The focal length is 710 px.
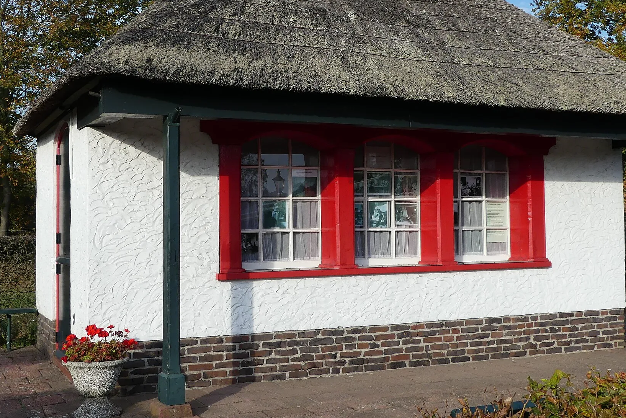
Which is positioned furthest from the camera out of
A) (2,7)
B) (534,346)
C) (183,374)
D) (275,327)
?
(2,7)

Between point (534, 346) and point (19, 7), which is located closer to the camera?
point (534, 346)

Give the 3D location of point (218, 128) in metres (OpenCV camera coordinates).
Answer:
(-0.92, -0.78, 6.80)

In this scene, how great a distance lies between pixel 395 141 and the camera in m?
7.82

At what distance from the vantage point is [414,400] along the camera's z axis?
6181mm

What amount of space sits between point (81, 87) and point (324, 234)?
9.46 feet

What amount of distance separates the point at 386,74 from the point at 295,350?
2.85 metres

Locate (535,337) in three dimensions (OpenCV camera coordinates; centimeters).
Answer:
(256, 149, 825)

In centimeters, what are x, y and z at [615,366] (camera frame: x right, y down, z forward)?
(325, 169, 769)

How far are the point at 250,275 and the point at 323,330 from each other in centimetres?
96

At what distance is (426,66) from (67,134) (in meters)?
3.97

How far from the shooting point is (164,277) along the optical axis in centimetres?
581

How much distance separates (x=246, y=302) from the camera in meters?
6.90

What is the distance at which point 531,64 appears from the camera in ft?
25.4

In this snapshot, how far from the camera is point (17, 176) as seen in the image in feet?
57.2

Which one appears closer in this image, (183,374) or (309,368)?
(183,374)

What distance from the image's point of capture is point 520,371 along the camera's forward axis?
7.43 m

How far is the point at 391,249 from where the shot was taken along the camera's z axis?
7.90 meters

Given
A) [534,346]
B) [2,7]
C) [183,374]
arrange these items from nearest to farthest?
[183,374] → [534,346] → [2,7]

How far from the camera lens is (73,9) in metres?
18.0

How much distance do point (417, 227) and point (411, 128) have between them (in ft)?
5.21

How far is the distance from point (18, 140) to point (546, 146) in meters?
13.1
